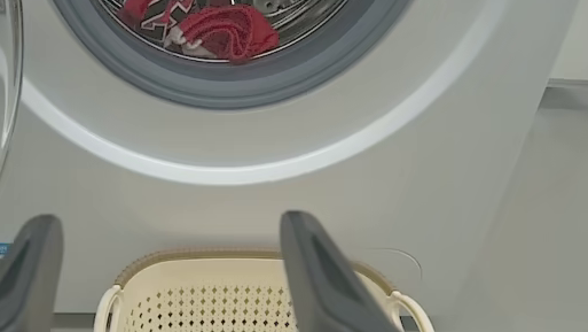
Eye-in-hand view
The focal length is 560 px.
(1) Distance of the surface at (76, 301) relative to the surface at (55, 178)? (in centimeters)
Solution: roughly 16.7 cm
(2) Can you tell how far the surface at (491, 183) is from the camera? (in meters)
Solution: Close to 0.584 m.
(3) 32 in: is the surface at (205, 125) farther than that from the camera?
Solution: No.
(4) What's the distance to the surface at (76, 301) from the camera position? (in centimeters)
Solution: I'd say 58.7 cm.
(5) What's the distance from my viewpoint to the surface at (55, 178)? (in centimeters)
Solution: It's roughly 49.2 cm from the lens.
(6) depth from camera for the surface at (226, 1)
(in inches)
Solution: The camera is 30.1 in from the surface at (226, 1).
